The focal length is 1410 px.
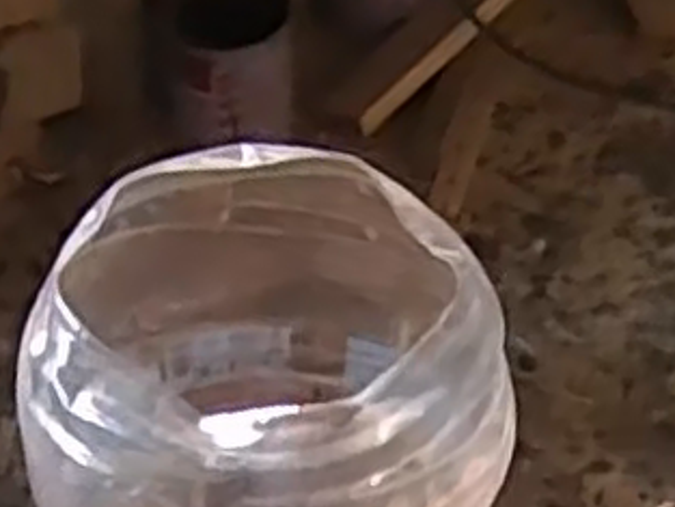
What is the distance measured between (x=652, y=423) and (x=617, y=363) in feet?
0.23

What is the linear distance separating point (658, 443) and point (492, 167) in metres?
0.35

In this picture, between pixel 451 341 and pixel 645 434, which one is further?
pixel 645 434

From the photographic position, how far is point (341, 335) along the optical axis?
0.84 m

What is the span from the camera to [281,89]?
1.24 meters

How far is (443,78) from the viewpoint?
132.0 cm

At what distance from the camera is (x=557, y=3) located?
156.6 centimetres

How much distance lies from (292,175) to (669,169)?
0.63 m

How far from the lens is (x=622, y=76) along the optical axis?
144.2 centimetres

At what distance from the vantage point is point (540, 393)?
107.5 cm

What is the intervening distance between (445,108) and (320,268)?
507 mm

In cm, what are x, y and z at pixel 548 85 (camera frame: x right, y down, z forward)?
(20.6, -16.4, 137.3)

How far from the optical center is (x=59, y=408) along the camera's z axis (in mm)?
648

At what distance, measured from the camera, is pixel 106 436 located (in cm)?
64.3

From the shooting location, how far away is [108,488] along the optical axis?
644mm

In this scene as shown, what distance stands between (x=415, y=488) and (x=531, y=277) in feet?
1.87

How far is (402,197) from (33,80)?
56.3cm

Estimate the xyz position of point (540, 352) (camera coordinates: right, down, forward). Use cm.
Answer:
(16.2, 7.9, 111.6)

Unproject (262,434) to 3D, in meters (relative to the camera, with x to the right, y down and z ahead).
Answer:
(-0.034, 0.081, 0.623)
